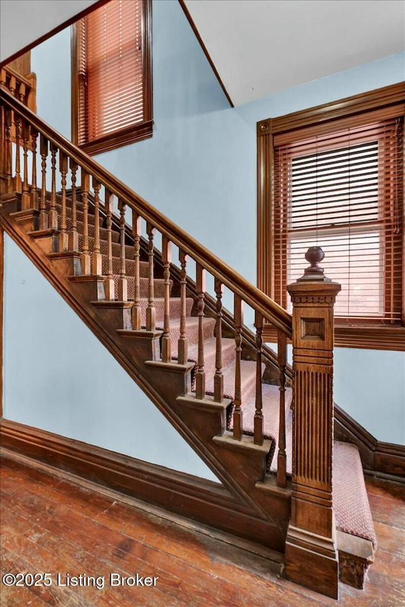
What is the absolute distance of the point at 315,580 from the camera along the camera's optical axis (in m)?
1.18

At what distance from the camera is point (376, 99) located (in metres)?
1.89

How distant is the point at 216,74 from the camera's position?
1984 millimetres

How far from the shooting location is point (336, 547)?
1187 millimetres

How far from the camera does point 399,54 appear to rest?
1.83m

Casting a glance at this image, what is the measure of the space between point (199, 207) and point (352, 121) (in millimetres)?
1256

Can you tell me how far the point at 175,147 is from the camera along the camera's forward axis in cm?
264

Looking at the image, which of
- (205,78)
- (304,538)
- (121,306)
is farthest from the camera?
(205,78)

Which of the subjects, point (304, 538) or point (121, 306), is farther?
point (121, 306)

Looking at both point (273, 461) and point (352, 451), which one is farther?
point (352, 451)

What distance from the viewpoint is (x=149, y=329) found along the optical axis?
64.7 inches

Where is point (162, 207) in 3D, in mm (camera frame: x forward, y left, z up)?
(2701, 375, 915)

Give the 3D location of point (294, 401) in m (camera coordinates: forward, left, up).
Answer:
(1.26, -0.41, -0.43)

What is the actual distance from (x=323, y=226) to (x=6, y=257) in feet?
8.38

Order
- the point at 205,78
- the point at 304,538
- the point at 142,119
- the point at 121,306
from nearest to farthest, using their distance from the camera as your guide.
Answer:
the point at 304,538
the point at 121,306
the point at 205,78
the point at 142,119

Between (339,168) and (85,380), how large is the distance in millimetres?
2357

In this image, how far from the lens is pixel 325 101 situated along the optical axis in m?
2.04

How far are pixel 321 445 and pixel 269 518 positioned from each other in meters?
0.49

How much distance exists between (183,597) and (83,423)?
1.23 meters

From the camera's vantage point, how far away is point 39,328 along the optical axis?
7.27 feet

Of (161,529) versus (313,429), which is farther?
(161,529)

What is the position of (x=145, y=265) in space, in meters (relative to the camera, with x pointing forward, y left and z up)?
(2.53, 0.51, 0.34)

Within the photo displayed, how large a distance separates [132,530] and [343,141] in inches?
109
